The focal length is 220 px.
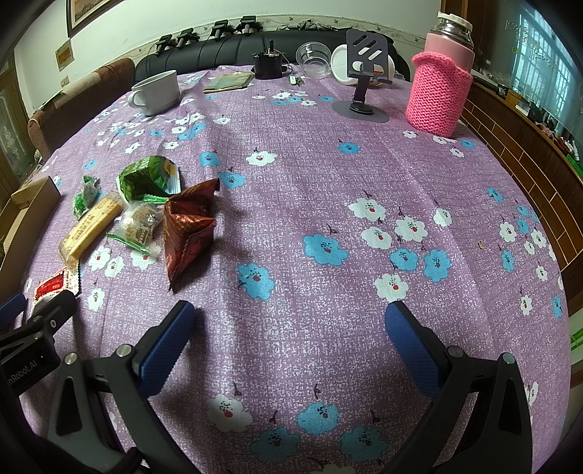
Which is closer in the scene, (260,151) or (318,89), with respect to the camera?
(260,151)

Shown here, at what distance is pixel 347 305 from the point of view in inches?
4.46

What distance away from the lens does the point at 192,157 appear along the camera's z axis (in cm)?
19.4

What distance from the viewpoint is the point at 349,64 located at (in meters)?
0.210

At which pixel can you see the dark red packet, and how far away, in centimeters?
[190,226], 10.6 centimeters

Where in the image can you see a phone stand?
(361,73)

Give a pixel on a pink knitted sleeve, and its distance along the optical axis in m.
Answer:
(437, 94), 0.184 m

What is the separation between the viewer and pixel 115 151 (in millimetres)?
221

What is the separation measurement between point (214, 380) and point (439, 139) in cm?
32.8

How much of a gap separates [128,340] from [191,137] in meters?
0.205

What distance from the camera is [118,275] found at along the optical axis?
0.122 metres

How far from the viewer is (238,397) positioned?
8.5cm

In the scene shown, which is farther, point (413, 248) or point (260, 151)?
point (260, 151)

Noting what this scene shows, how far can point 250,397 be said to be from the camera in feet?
0.279

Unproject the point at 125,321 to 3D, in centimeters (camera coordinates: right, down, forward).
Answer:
(-10.0, 4.9, 10.4)

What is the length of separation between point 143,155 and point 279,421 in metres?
0.274

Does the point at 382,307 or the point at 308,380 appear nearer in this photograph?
the point at 308,380

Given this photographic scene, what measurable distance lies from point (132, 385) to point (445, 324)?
0.152m

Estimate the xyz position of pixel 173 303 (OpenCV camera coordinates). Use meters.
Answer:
(-0.066, 0.036, 0.113)

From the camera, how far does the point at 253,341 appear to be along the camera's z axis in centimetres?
10.2
